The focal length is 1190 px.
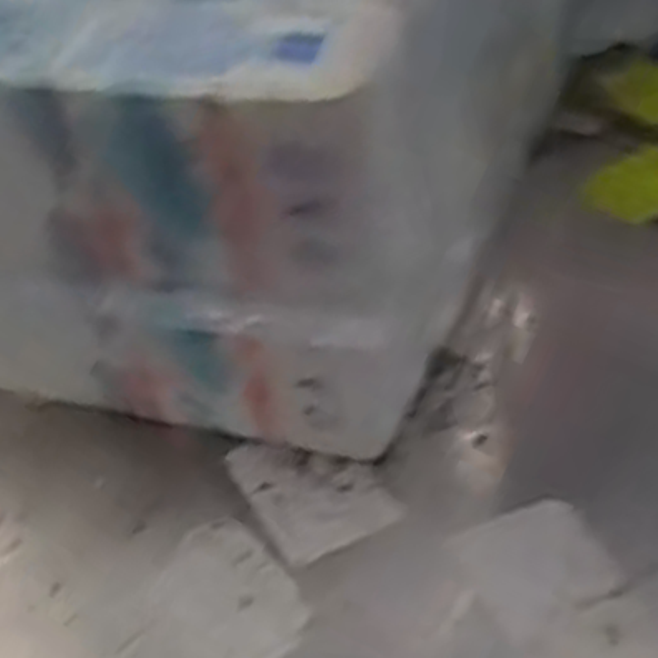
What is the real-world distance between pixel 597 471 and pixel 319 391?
0.170 meters

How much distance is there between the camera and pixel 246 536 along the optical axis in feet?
2.300

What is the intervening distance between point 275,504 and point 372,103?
0.257 meters

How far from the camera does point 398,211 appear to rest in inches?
25.08

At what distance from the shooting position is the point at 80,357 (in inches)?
29.64

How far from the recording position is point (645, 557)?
66.0 centimetres

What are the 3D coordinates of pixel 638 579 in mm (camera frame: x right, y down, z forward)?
(168, 136, 647)

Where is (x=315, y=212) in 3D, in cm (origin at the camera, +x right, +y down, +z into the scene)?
(-0.7, -5.9, 60.9)

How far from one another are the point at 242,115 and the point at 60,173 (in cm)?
12.5

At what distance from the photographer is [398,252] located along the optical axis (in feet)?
2.121

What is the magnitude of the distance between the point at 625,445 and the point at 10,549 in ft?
1.234

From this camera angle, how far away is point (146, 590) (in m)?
0.681

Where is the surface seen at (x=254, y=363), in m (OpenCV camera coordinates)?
(-0.044, 0.021, 0.698)

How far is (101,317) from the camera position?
2.360 ft

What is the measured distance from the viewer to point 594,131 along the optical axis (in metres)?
0.970

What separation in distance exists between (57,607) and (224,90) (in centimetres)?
31.0

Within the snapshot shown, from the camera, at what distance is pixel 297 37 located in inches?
23.73
